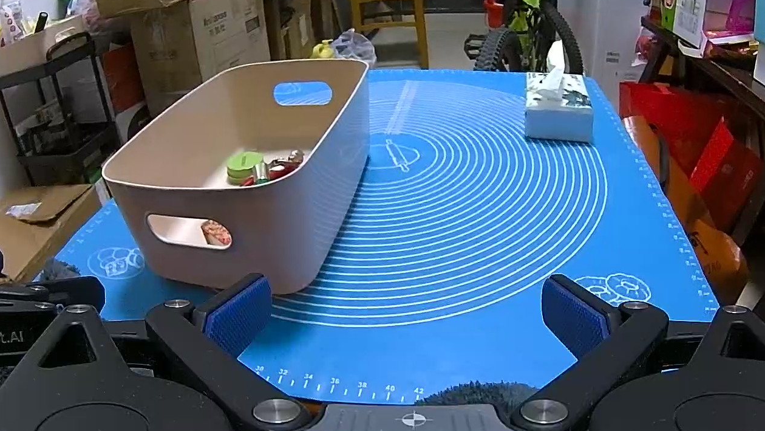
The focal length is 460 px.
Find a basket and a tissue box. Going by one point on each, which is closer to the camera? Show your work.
Basket: pixel (283, 230), depth ≈ 32.1 cm
Tissue box: pixel (563, 117), depth ≈ 56.8 cm
Depths: 32.1 < 56.8
Answer: basket
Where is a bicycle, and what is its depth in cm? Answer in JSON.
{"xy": [519, 45], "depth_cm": 109.8}
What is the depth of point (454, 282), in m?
0.375
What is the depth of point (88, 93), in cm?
106.5
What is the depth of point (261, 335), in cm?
32.8
